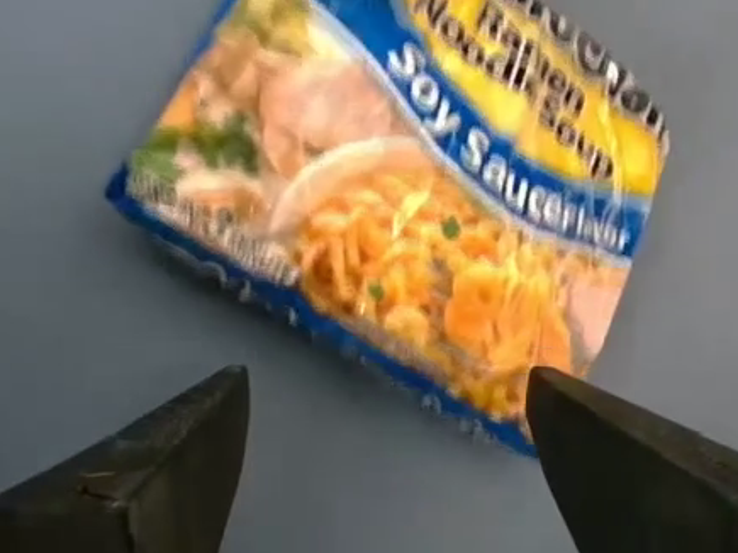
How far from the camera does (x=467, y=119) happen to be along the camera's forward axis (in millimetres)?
126

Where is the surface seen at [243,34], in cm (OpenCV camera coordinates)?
(-2.5, -4.8, 10.9)

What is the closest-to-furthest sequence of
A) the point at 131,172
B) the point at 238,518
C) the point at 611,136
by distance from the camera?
1. the point at 131,172
2. the point at 238,518
3. the point at 611,136

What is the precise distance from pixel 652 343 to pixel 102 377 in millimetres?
174

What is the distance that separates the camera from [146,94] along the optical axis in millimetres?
120

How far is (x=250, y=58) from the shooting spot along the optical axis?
0.358 feet

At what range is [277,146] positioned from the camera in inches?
4.31

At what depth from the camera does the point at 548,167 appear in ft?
0.443

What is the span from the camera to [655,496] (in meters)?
0.071

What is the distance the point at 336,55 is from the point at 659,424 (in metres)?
0.090

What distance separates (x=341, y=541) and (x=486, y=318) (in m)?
0.066

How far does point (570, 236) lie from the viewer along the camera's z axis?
0.137 metres

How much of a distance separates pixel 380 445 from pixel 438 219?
61 mm

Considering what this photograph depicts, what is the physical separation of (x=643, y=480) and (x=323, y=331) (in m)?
0.064

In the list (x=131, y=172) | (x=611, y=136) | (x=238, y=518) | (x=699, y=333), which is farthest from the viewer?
(x=699, y=333)

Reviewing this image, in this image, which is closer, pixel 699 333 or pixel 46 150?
pixel 46 150

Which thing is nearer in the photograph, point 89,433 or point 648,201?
point 89,433

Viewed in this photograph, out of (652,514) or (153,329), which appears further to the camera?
(153,329)

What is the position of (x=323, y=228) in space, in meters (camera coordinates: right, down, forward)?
(-0.009, -0.010, 0.112)

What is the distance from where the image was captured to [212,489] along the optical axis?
83 mm

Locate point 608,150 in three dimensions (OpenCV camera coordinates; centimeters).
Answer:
(6.1, -3.2, 14.4)

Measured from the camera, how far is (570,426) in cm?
9.0

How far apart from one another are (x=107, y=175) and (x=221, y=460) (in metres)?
0.067
